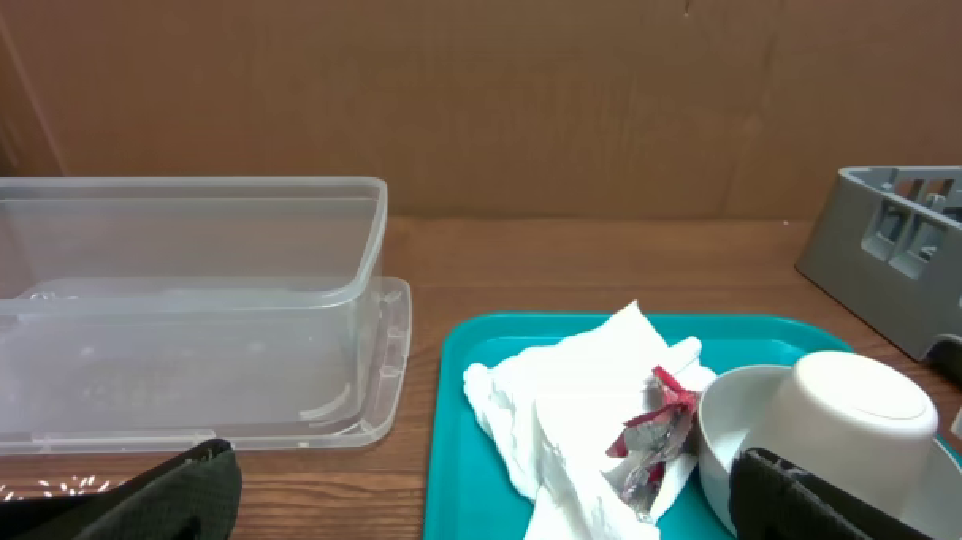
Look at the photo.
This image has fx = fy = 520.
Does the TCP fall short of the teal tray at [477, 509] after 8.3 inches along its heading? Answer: no
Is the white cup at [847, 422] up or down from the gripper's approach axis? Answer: down
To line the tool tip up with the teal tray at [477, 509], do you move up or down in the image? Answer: down
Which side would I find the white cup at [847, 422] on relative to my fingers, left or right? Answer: right
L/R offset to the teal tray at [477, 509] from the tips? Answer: left 0.2 inches
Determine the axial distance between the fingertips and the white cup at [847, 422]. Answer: 3.9 inches
